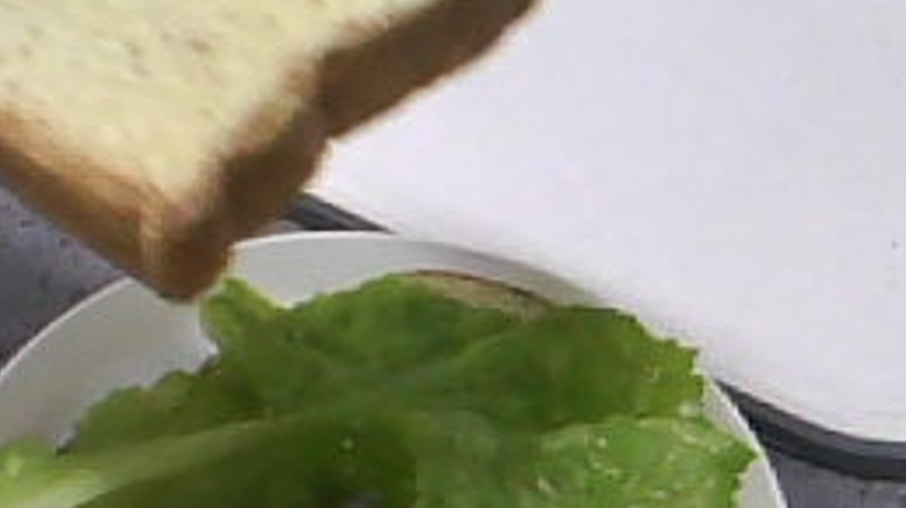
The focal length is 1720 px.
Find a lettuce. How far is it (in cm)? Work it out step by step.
Pixel: (550, 457)
Edges: (79, 425), (738, 485)
Size in the image = sqrt((738 - 79)^2 + (485 - 425)^2) = 662 px
Real size ≈ 13.8 cm
Distance from the camera = focal length * real size / size in the image = 1720 * 13.8 / 662 = 35.9 cm
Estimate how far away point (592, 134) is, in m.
0.509
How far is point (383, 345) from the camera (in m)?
0.395
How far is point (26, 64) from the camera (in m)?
0.274
